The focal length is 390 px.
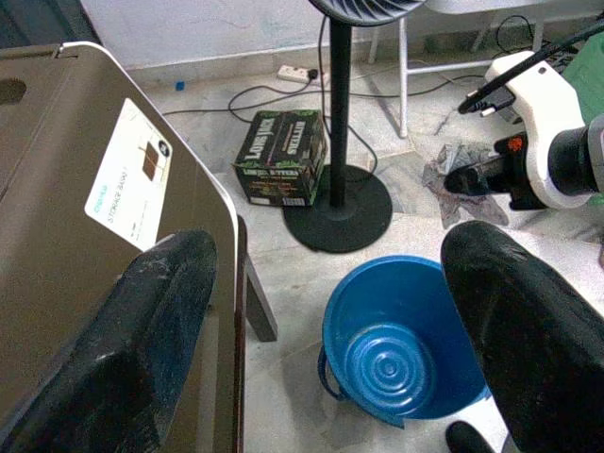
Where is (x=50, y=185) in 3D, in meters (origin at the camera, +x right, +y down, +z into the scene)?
(-0.121, -0.019, 0.182)

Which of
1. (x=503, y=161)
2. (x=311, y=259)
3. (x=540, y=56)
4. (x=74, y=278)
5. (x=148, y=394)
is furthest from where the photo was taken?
(x=311, y=259)

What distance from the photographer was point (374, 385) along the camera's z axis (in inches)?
30.55

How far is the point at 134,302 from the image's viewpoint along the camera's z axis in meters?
0.064

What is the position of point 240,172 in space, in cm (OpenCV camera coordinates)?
(-15.8, -13.3, 94.7)

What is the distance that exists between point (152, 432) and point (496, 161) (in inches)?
12.09

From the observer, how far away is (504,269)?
7.5 cm

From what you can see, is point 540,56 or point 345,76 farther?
point 345,76

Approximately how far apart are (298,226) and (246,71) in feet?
2.213

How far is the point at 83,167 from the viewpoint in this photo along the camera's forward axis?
0.201 metres

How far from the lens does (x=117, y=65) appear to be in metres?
0.253

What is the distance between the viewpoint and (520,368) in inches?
2.73

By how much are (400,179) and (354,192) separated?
0.146 m

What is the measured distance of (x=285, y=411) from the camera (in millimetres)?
771

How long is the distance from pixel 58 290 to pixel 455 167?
0.305 metres

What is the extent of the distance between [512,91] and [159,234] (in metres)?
0.260

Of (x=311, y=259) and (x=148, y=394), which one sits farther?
(x=311, y=259)

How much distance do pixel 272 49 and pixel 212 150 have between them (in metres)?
0.432

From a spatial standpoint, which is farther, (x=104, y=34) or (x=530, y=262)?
(x=104, y=34)

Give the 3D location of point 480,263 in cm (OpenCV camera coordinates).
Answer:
(3.8, 0.8, 8.3)

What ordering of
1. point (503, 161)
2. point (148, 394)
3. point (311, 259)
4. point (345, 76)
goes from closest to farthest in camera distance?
point (148, 394) < point (503, 161) < point (345, 76) < point (311, 259)

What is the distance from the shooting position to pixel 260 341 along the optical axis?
0.844m

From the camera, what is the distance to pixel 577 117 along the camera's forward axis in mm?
270
